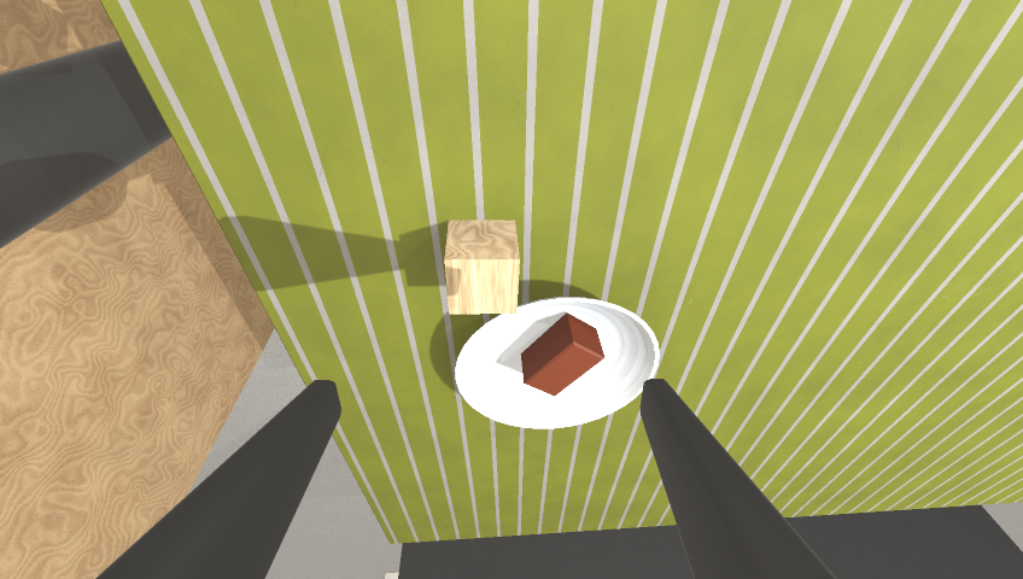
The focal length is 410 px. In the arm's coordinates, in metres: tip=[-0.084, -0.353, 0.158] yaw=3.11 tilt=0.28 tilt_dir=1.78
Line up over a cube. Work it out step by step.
Cube: pixel (481, 267)
Spot straight below the gripper: (485, 209)
Offset right in the image ~ -0.003 m
Offset up in the image ~ -0.011 m
Image right, in the arm's axes = (cos(yaw), sin(yaw)) = (cos(3.11), sin(3.11)) = (-1.000, 0.032)
Image up, in the arm's axes = (-sin(yaw), cos(yaw)) = (-0.032, -1.000)
Move = offset right * image right + offset up * image up = -0.003 * (-1.000, 0.032) + (-0.011) * (-0.032, -1.000) = (0.003, 0.011) m
New position = tip + move = (-0.084, -0.353) + (0.003, 0.011) = (-0.081, -0.342) m
Distance to move = sqrt(0.003**2 + 0.011**2) = 0.011 m
Lined up before moving (within 0.02 m)? 0.011 < 0.02, so yes
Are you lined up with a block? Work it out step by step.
Block: pixel (561, 355)
Spot straight below the gripper: (485, 209)
Offset right in the image ~ 0.044 m
Offset up in the image ~ -0.090 m
Image right, in the arm's axes = (cos(yaw), sin(yaw)) = (cos(3.11), sin(3.11)) = (-1.000, 0.032)
Image up, in the arm's axes = (-sin(yaw), cos(yaw)) = (-0.032, -1.000)
Move = offset right * image right + offset up * image up = 0.044 * (-1.000, 0.032) + (-0.090) * (-0.032, -1.000) = (-0.041, 0.091) m
New position = tip + move = (-0.084, -0.353) + (-0.041, 0.091) = (-0.125, -0.262) m
Distance to move = sqrt((-0.041)**2 + 0.091**2) = 0.100 m
Lined up (within 0.02 m)? 0.100 >= 0.02, so no
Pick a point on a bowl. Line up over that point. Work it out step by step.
Bowl: pixel (582, 401)
Spot straight below the gripper: (485, 209)
Offset right in the image ~ 0.069 m
Offset up in the image ~ -0.172 m
Image right, in the arm's axes = (cos(yaw), sin(yaw)) = (cos(3.11), sin(3.11)) = (-1.000, 0.032)
Image up, in the arm's axes = (-sin(yaw), cos(yaw)) = (-0.032, -1.000)
Move = offset right * image right + offset up * image up = 0.069 * (-1.000, 0.032) + (-0.172) * (-0.032, -1.000) = (-0.063, 0.174) m
New position = tip + move = (-0.084, -0.353) + (-0.063, 0.174) = (-0.147, -0.179) m
Distance to move = sqrt((-0.063)**2 + 0.174**2) = 0.185 m
Lined up before moving (within 0.02 m)? 0.185 >= 0.02, so no
